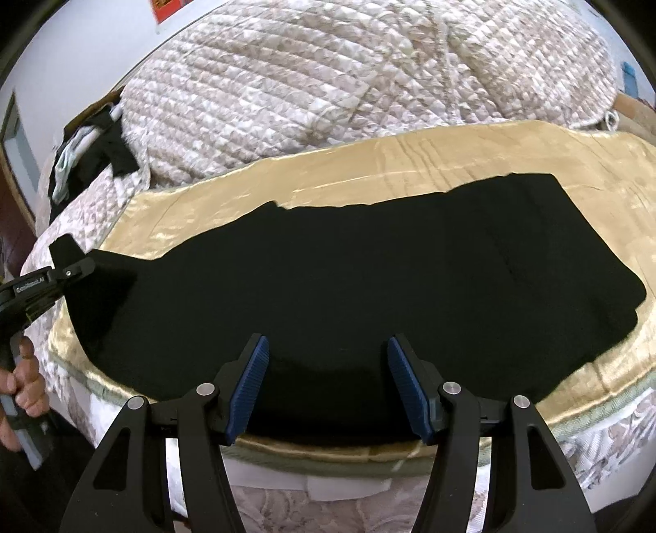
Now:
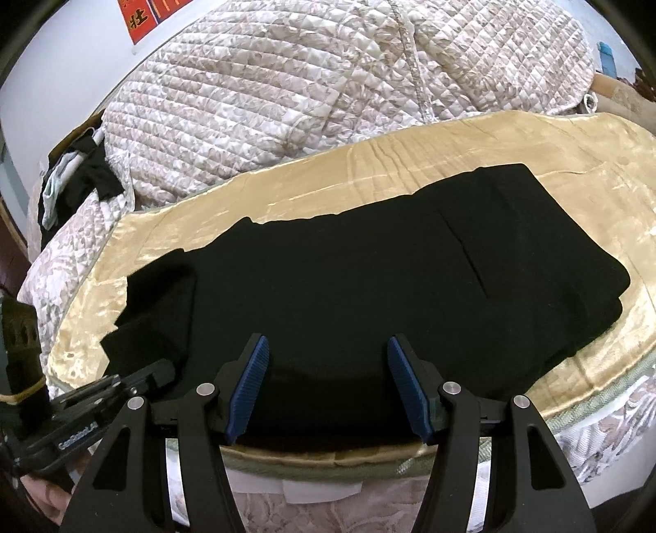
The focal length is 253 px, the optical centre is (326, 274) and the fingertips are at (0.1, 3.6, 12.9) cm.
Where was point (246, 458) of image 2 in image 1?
[269, 452]
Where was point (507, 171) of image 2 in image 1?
[538, 180]
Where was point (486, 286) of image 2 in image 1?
[522, 287]
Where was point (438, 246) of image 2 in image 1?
[475, 244]
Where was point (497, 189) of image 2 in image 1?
[530, 195]
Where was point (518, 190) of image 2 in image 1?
[548, 199]
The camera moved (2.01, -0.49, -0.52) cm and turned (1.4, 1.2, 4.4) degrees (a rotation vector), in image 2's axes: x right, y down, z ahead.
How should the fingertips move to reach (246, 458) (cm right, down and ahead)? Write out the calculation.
In image 1: (269, 452)
Lens distortion: too large to triangulate
Depth ≈ 10.9 cm
Right of the camera ≈ -4.5 cm
Down from the camera ≈ 10.3 cm
From the fingertips = (right, down, depth) - fingertips = (-4.5, 10.3, 10.9) - (0.1, 3.6, 12.9) = (-4.6, 6.7, -2.0) cm
Between the fingers? no
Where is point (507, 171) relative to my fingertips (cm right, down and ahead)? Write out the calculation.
In image 1: (538, 180)
Lens distortion: too large to triangulate
Depth ≈ 16.4 cm
Right of the camera ≈ 15.8 cm
Down from the camera ≈ -9.0 cm
From the fingertips = (right, down, depth) - fingertips = (15.8, -9.0, 16.4) - (0.1, 3.6, 12.9) = (15.7, -12.6, 3.5) cm
Between the fingers? no
